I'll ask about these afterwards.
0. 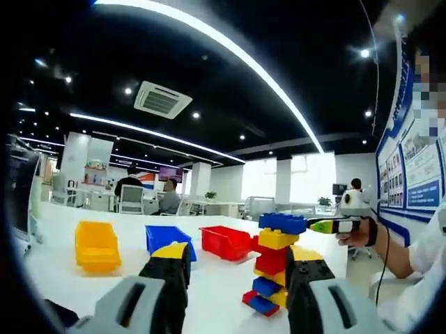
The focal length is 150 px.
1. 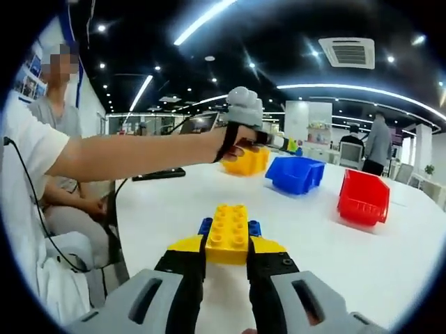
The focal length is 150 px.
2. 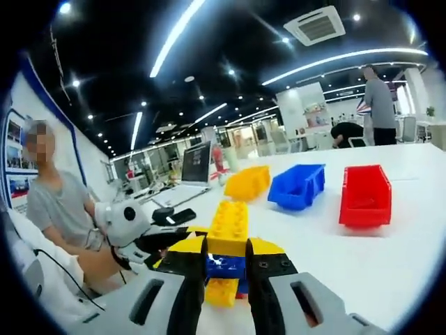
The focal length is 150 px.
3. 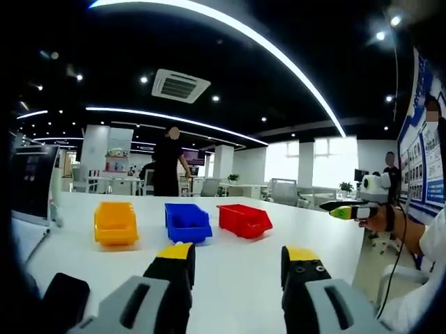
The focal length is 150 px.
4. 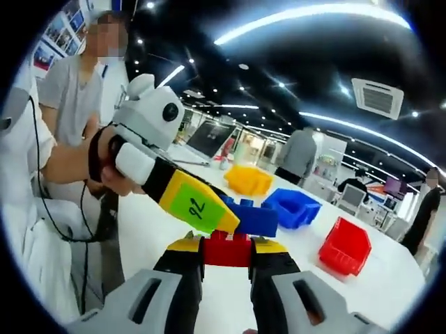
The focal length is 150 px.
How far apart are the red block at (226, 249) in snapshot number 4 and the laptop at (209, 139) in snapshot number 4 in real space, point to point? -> roughly 0.77 m
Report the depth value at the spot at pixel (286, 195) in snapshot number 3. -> About 2.29 m.
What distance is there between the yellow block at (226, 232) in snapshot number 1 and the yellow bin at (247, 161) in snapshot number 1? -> Approximately 0.38 m.
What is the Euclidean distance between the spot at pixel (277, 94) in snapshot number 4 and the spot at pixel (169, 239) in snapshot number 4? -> 4.21 m or so.
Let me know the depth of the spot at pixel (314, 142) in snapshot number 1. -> Maybe 3.44 m.
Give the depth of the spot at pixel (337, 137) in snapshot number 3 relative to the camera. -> 3.83 m or so.
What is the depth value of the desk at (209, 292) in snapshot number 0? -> 0.23 m.
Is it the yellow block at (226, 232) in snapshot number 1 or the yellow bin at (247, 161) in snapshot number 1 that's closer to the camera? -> The closer one is the yellow block.
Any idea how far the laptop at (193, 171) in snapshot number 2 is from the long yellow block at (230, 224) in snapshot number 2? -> About 0.77 m apart.
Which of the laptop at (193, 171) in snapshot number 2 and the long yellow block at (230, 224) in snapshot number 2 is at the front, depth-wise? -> I'd say the long yellow block.
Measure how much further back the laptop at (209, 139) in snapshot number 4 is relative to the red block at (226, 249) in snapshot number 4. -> That's about 0.74 m.
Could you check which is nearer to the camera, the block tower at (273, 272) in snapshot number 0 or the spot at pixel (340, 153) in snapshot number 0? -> Going with the block tower at (273, 272) in snapshot number 0.
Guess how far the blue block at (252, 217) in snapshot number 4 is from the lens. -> About 0.09 m from the camera.
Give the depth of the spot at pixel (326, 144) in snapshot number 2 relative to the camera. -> About 2.56 m.
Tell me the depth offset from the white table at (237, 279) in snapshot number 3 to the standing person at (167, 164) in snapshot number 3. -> About 1.28 m further away.
